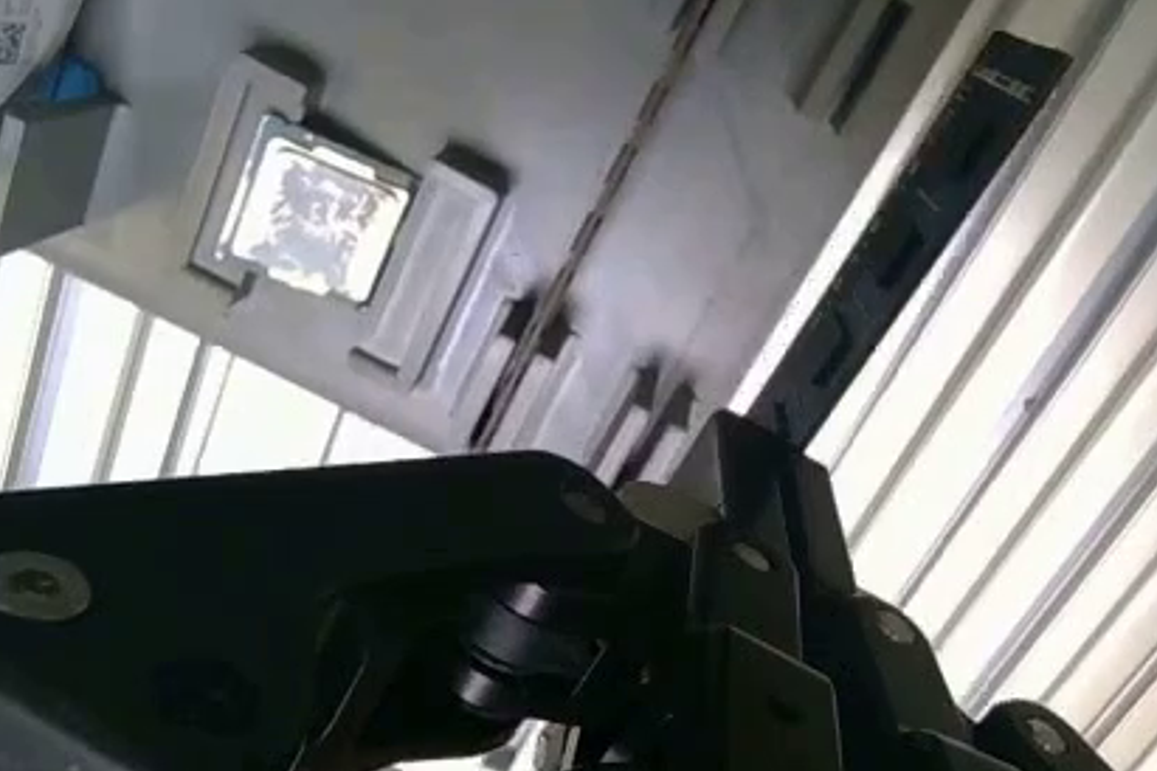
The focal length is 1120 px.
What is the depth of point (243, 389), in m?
0.297
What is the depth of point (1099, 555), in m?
0.313
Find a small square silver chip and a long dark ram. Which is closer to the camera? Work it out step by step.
Small square silver chip: pixel (311, 201), depth ≈ 25.6 cm
Long dark ram: pixel (930, 201), depth ≈ 14.1 cm
Compare the depths: 14.1 < 25.6
Answer: long dark ram
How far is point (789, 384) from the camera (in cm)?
15.6
